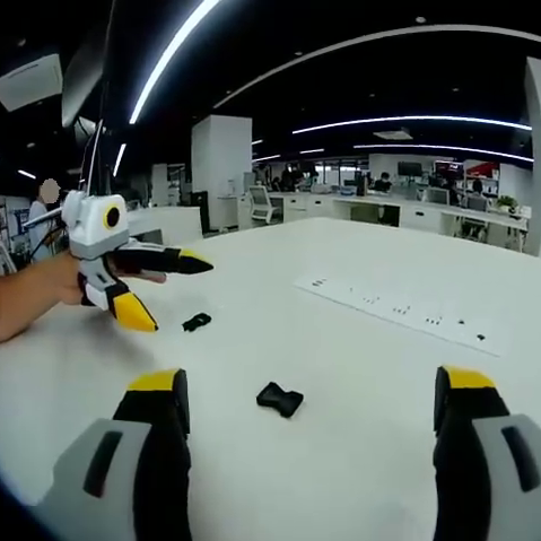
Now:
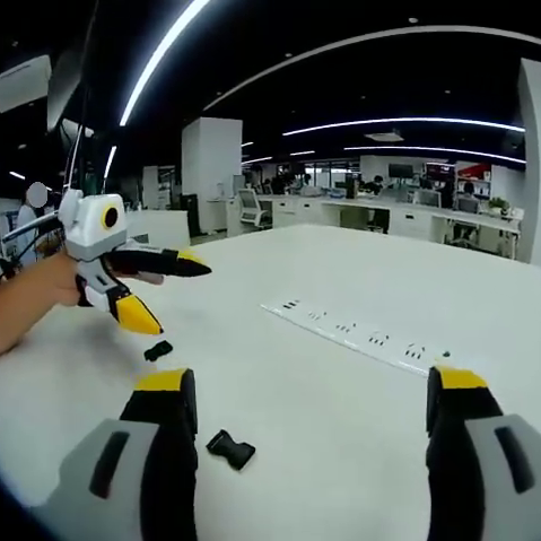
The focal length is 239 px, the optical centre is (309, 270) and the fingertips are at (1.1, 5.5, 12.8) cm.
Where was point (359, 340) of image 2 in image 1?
[383, 310]
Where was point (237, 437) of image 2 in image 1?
[284, 388]
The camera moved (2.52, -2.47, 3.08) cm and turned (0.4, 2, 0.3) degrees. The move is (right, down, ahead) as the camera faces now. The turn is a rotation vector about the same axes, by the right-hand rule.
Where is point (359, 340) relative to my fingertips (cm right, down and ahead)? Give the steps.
Same point in image 1: (383, 310)
Lens distortion: small
Without the rotation = (383, 310) rotated by (-0.4, -2, -0.3) degrees = (374, 311)
Parallax in y = 311 - 340 = -29 px
Pixels from centre = 311 - 270 = 41 px
Depth = (focal length * move down - pixels from centre * move ahead) / parallax = (239 * (-2.47) - 41 * 3.08) / (-29) = (-590.33 - 126.28) / (-29) = -716.61 / (-29) = 24.7 cm
Right of the camera ~ 5.5 cm
Down from the camera ~ 7.6 cm
From the fingertips = (right, down, depth) - fingertips = (5.5, 7.6, 24.7) - (1.1, 5.5, 12.8) = (4.4, 2.1, 11.9) cm
Between the fingers? no
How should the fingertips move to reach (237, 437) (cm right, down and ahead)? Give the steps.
Same point in image 1: (284, 388)
Lens distortion: too large to triangulate
Depth by eye ~ 12.8 cm
Right of the camera ~ -4.9 cm
Down from the camera ~ 11.4 cm
From the fingertips = (right, down, depth) - fingertips = (-4.9, 11.4, 12.8) - (1.1, 5.5, 12.8) = (-6.0, 5.9, 0.0) cm
Between the fingers? no
